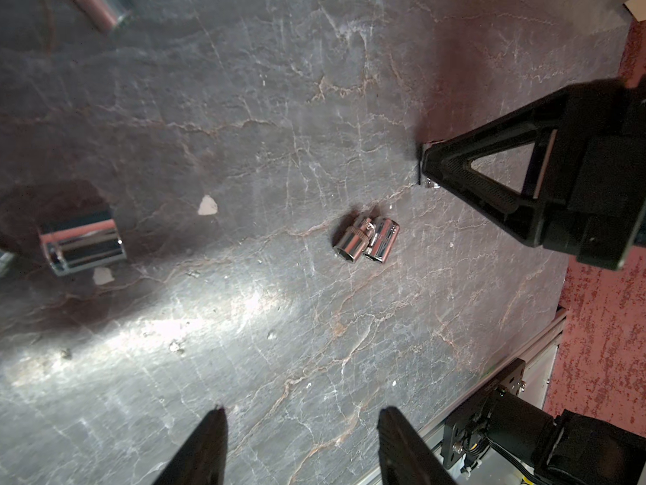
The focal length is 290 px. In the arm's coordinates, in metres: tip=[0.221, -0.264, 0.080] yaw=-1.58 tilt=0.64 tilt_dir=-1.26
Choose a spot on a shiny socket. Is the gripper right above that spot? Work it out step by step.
Shiny socket: at (82, 243)
Going straight down, the gripper lands at: (223, 329)
Offset right in the picture ≈ -0.049 m
Offset up in the picture ≈ 0.054 m
Picture right, in the arm's axes = (cos(yaw), sin(yaw)) = (cos(-1.58), sin(-1.58)) = (-0.009, -1.000)
Picture up, in the arm's axes = (-sin(yaw), cos(yaw)) = (1.000, -0.009)
Move = offset right × picture right + offset up × picture up = -0.049 × (-0.009, -1.000) + 0.054 × (1.000, -0.009) = (0.054, 0.049) m
New position = tip + move = (0.221, -0.264) + (0.054, 0.049) = (0.275, -0.215) m
Length of the move = √(0.054² + 0.049²) = 0.073 m
Lined up (within 0.02 m)? 0.073 ≥ 0.02, so no
